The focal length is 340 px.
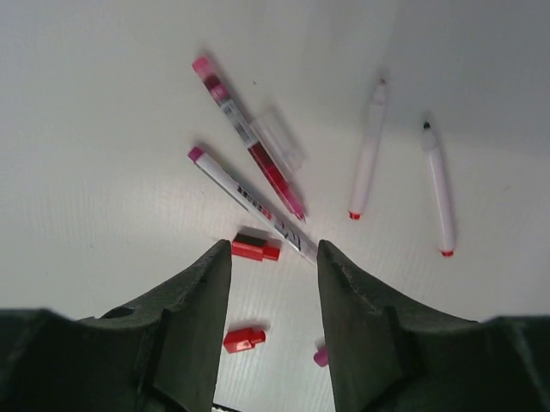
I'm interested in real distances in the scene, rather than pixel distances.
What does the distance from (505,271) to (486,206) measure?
0.049 metres

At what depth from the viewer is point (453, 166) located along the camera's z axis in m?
0.196

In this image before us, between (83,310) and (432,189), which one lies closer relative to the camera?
(432,189)

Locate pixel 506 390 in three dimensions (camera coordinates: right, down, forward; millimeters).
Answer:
(22, 18, 32)

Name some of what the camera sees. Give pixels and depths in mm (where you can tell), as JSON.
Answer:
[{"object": "magenta-ended pen", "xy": [249, 202], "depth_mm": 220}, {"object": "magenta cap", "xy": [320, 356]}, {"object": "red pen cap", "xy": [255, 247], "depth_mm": 230}, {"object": "clear cap", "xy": [279, 137]}]

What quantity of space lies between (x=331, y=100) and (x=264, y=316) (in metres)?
0.170

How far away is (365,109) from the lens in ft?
0.635

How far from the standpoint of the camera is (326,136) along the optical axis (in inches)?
8.00

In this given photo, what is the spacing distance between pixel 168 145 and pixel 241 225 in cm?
7.3

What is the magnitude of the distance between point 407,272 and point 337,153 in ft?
0.315

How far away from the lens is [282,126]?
0.674 feet

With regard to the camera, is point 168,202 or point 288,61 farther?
point 168,202

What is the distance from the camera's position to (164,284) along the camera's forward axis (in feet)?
0.316

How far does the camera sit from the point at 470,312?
23.1 cm

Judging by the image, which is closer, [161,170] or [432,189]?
[432,189]

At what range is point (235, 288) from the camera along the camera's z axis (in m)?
0.260

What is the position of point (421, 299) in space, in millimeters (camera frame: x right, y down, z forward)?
(101, 65, 234)

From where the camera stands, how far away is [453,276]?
0.223m
